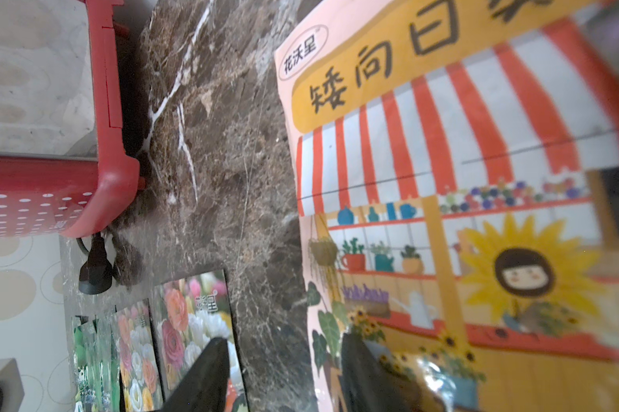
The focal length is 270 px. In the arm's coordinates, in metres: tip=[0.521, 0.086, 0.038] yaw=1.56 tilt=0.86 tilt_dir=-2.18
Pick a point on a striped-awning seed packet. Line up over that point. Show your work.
Striped-awning seed packet: at (439, 169)
Where the gripper would land: (318, 330)
Gap right in the image ≈ 0.044 m
Gap up in the image ≈ 0.059 m
Image right, in the arm's axes = (cos(yaw), sin(yaw)) = (cos(1.56), sin(1.56)) = (0.011, 1.000)
Image up, in the arm's axes = (-sin(yaw), cos(yaw)) = (-1.000, 0.011)
Move = gap right × image right + gap up × image up = 0.044 × (0.011, 1.000) + 0.059 × (-1.000, 0.011) = (-0.059, 0.045) m
Goal = tip + move = (0.521, 0.086) + (-0.059, 0.045) = (0.462, 0.131) m
Distance to move = √((-0.059)² + 0.045²) = 0.074 m
Lined up to begin with (within 0.02 m)? 0.074 ≥ 0.02, so no
